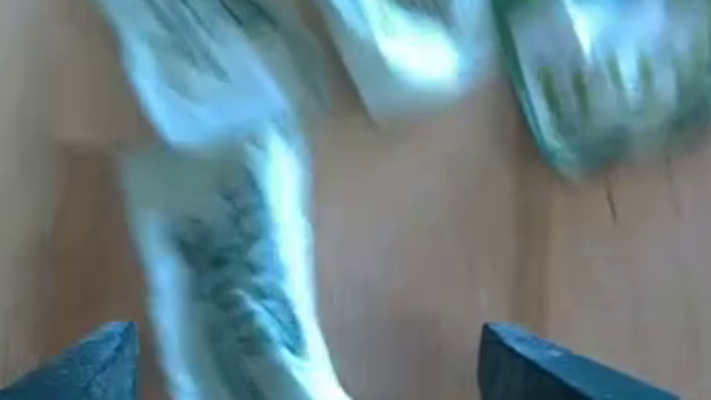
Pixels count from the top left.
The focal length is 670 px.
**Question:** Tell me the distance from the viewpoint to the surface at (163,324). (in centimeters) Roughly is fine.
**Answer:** About 11 cm.

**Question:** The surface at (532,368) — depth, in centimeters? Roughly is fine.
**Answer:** About 9 cm.

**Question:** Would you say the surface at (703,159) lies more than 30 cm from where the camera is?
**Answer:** No.

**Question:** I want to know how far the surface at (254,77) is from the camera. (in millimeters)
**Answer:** About 121 mm.

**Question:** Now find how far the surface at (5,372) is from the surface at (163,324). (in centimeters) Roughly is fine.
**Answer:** About 3 cm.

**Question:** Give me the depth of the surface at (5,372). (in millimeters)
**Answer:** About 111 mm.

